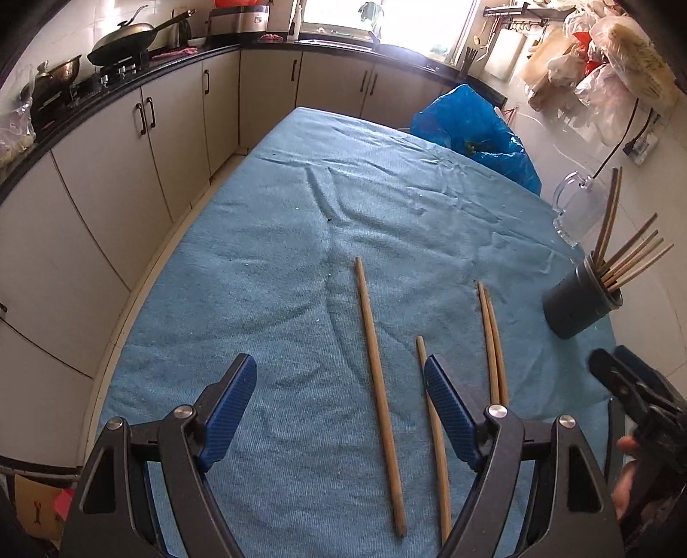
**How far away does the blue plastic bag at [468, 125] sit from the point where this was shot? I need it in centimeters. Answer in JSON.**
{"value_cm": 61.6}

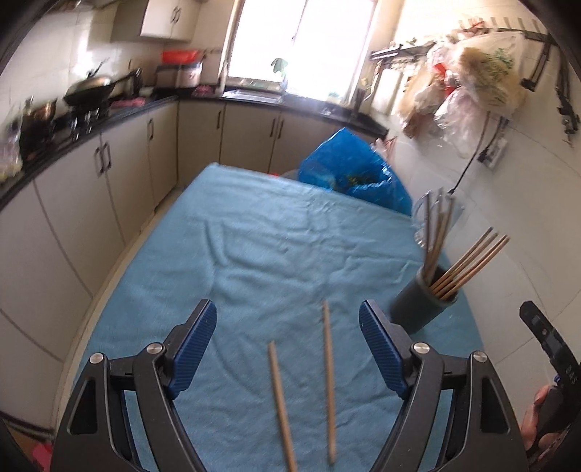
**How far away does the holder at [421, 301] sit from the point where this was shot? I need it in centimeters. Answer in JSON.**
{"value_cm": 27.4}

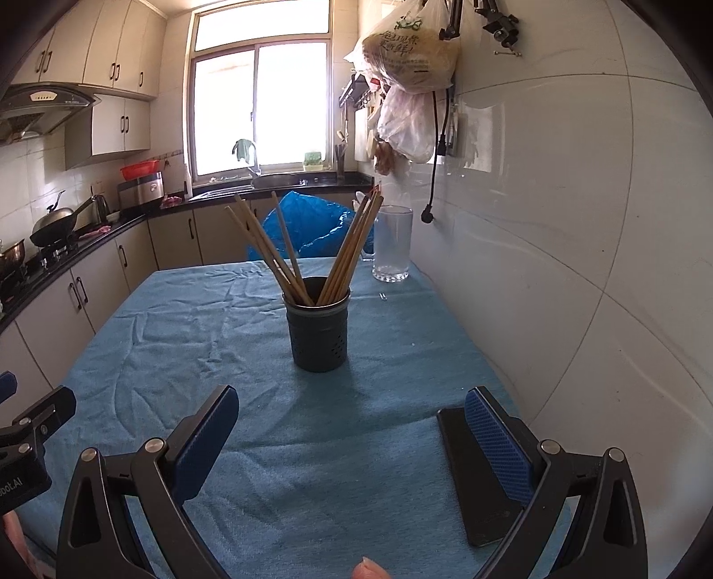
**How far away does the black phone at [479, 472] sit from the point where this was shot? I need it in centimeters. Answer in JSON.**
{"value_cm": 21.1}

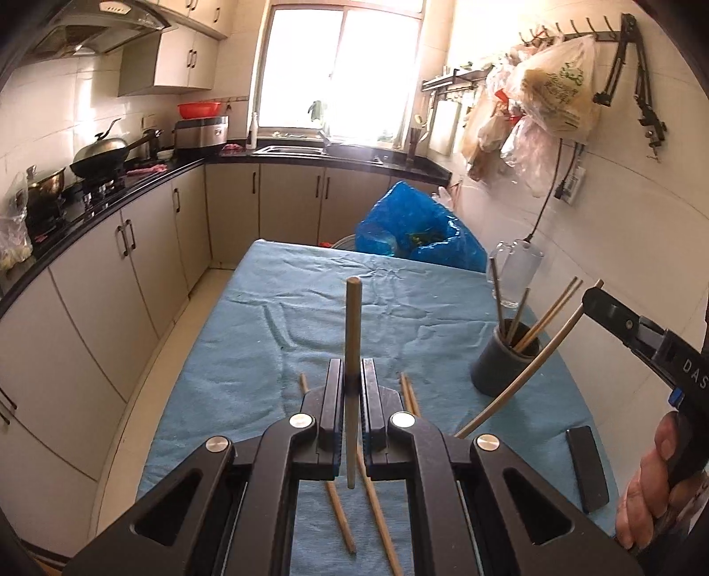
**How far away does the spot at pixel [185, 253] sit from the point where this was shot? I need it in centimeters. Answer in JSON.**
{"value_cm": 130.7}

